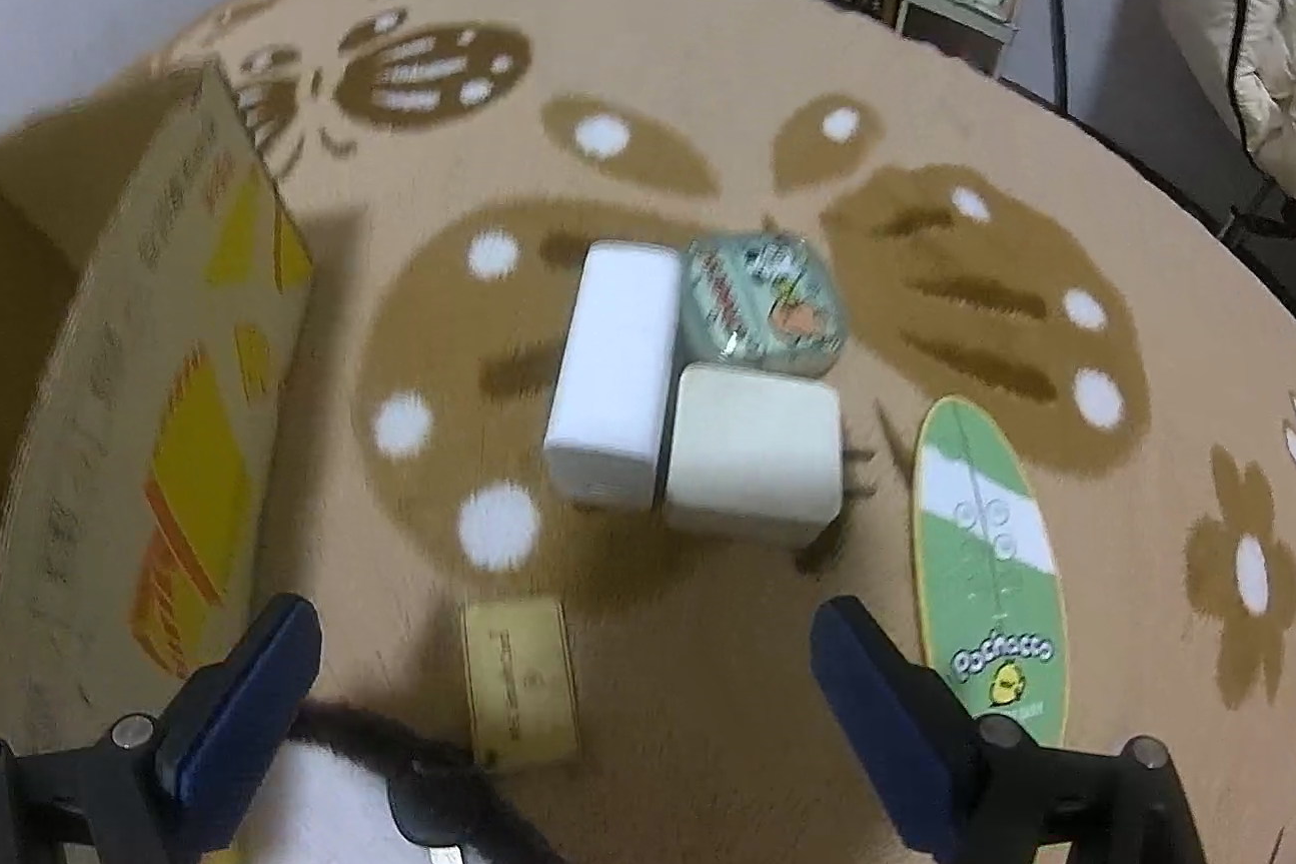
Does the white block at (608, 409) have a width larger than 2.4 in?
no
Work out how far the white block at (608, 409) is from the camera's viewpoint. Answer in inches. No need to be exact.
From the lens, the white block at (608, 409) is about 6 in away.
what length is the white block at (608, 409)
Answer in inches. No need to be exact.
Tip to tip, the white block at (608, 409) measures about 3 in.
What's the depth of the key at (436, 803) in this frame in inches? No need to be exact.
From the viewpoint of this photo, the key at (436, 803) is 6 in away.
